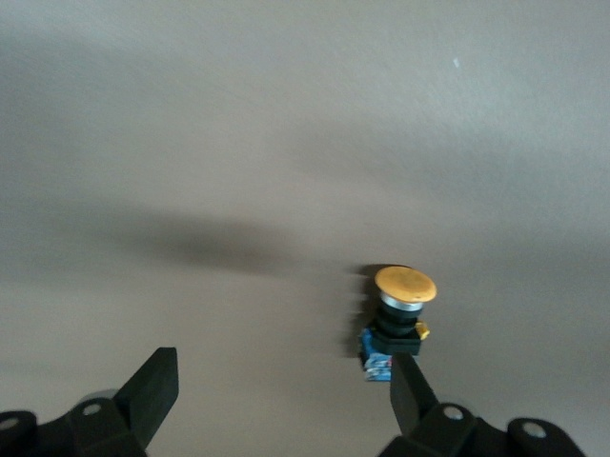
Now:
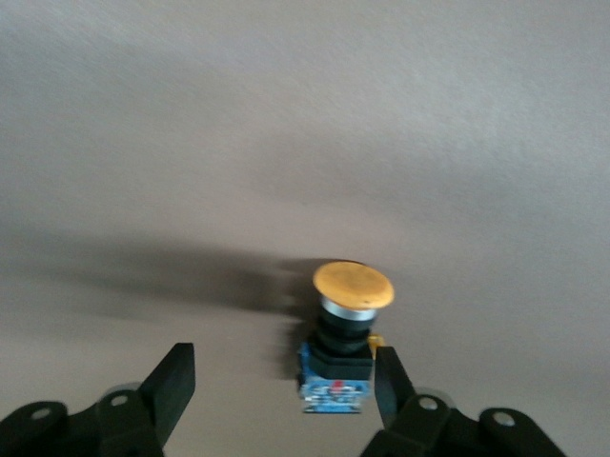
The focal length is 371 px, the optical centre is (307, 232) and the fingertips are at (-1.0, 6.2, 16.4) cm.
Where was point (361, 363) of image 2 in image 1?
[412, 342]
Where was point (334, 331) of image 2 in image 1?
[391, 319]
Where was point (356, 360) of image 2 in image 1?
[408, 340]
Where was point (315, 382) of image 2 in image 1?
[376, 357]
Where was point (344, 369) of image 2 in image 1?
[399, 347]
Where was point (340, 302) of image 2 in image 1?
[396, 297]
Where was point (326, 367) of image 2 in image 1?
[385, 346]
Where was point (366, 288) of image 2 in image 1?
[416, 287]
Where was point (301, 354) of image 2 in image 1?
[363, 337]
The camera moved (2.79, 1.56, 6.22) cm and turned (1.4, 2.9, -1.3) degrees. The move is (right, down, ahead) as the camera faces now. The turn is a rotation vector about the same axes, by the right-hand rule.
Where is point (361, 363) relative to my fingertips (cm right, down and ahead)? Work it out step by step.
Same point in image 1: (412, 342)
Lens distortion: small
Corrected for the turn = (412, 342) rotated by (-1.4, -2.9, 1.3) degrees = (390, 353)
Disparity in x = 390 - 361 = 29 px
Pixels from centre = 390 - 307 = 83 px
Depth = (focal length * move right - pixels from centre * move ahead) / disparity = (371 * 2.79 - 83 * 6.22) / 29 = (1035.09 - 516.26) / 29 = 518.83 / 29 = 17.9 cm
Right of the camera = (x - centre x) * depth / focal length = (361 - 307) * 17.9 / 371 = 2.6 cm
Down from the camera = (y - centre y) * depth / focal length = (363 - 232) * 17.9 / 371 = 6.3 cm
Offset = (right, down, depth) - fingertips = (2.6, 6.3, 17.9) - (-1.0, 6.2, 16.4) = (3.6, 0.1, 1.5) cm
If I closed now, would that point be between the fingertips? no
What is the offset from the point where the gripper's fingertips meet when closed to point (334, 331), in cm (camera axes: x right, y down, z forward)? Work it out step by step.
Same point in image 1: (391, 319)
Lens distortion: small
Corrected for the turn = (391, 319) rotated by (-1.4, -2.9, 1.3) degrees = (370, 329)
Disparity in x = 370 - 334 = 36 px
Pixels from centre = 370 - 307 = 63 px
Depth = (focal length * move right - pixels from centre * move ahead) / disparity = (371 * 2.79 - 63 * 6.22) / 36 = (1035.09 - 391.86) / 36 = 643.23 / 36 = 17.9 cm
Right of the camera = (x - centre x) * depth / focal length = (334 - 307) * 17.9 / 371 = 1.3 cm
Down from the camera = (y - centre y) * depth / focal length = (331 - 232) * 17.9 / 371 = 4.8 cm
Offset = (right, down, depth) - fingertips = (1.3, 4.8, 17.9) - (-1.0, 6.2, 16.4) = (2.3, -1.4, 1.5) cm
If I closed now, would that point be between the fingertips? no
